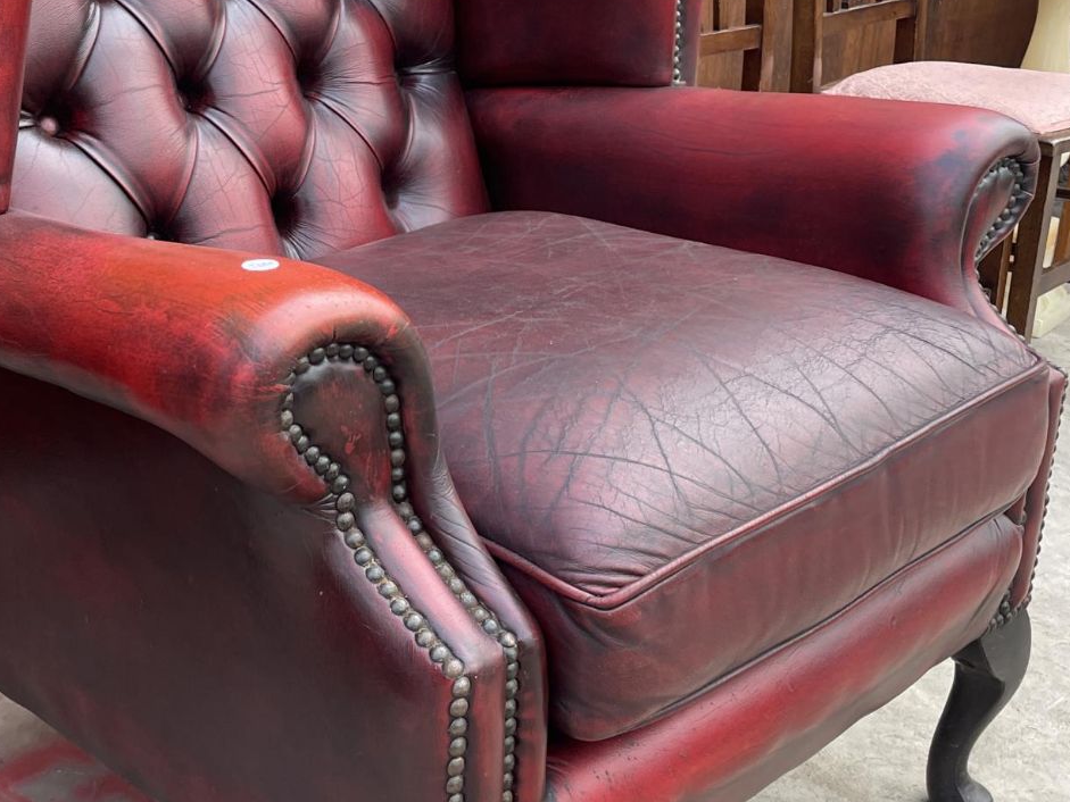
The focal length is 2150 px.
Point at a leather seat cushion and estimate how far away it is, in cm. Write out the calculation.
Position in the image: (695, 436)
Endpoints: (334, 266), (1022, 489)
Size in the image = sqrt((1022 - 334)^2 + (489 - 266)^2) = 723 px
Physical size ≈ 45.0 cm
Distance = focal length * physical size / size in the image = 2150 * 45.0 / 723 = 133.8 cm
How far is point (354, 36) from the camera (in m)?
1.786
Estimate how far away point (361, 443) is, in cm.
114.5
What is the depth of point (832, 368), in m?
1.385
